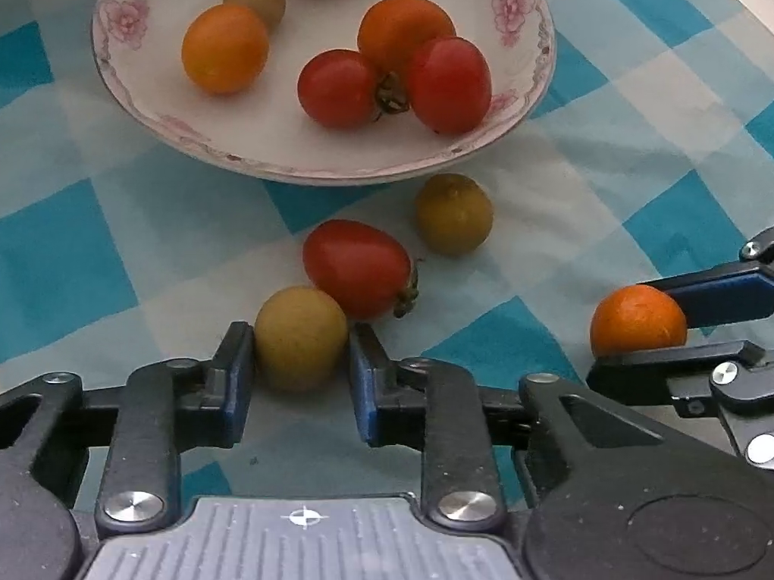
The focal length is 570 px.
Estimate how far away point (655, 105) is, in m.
0.223
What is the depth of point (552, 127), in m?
0.216
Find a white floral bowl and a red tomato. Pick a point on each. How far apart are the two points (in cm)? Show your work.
White floral bowl: pixel (257, 132), depth ≈ 20.2 cm
Red tomato: pixel (353, 262), depth ≈ 16.1 cm
Offset in the image plane ≈ 5.3 cm
Depth offset = 20.2 − 16.1 = 4.1 cm
Distance = √(offset in the image plane² + depth offset²) = √(5.3² + 4.1²) = 6.7 cm
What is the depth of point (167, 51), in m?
0.219
